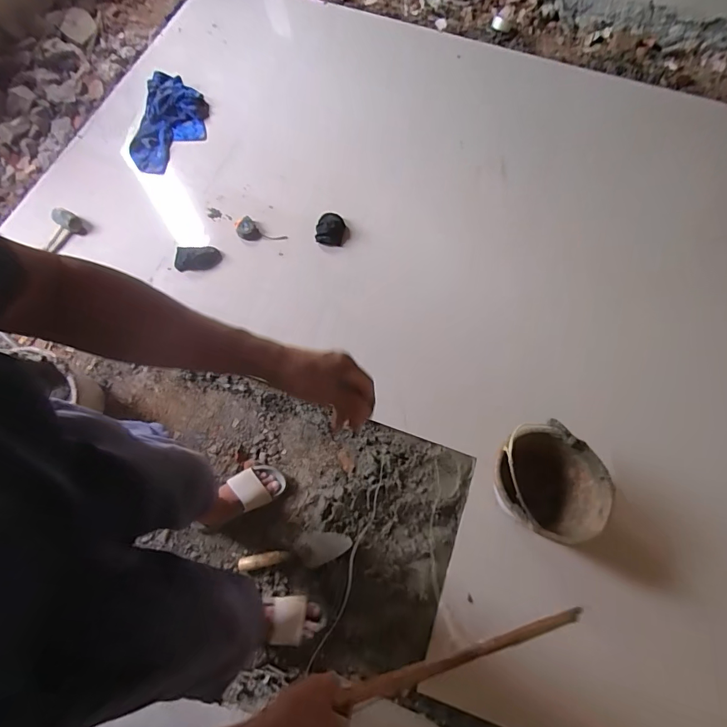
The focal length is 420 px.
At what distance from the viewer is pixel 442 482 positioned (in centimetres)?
119.4

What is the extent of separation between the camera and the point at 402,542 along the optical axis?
3.738 feet

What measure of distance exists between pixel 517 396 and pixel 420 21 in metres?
1.771

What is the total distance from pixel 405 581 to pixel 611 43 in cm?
236.7

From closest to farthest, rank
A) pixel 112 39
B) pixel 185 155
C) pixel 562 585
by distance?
pixel 562 585, pixel 185 155, pixel 112 39

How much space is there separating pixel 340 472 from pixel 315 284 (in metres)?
0.705

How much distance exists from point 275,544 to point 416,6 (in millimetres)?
2377

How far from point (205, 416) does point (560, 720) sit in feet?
4.058

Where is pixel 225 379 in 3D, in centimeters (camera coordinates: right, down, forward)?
(-42.8, 5.1, 128.3)

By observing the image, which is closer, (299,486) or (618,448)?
(299,486)

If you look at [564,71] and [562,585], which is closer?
[562,585]

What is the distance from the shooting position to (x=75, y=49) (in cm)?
175.0

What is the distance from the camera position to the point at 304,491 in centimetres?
120.2

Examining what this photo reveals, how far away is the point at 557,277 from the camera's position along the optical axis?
2.246 meters

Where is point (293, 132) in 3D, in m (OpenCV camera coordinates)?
(-0.304, -1.007, 1.808)

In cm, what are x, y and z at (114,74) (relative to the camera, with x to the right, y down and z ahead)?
(-105.2, -122.4, 175.7)

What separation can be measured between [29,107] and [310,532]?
1.957 m

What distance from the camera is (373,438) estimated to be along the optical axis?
1252mm

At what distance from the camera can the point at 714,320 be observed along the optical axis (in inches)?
74.63

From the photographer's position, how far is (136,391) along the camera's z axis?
128.7 centimetres

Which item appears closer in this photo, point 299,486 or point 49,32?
point 299,486

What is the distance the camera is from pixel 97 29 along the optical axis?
183.6 centimetres

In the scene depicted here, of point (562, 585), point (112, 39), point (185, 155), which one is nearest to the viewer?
point (562, 585)
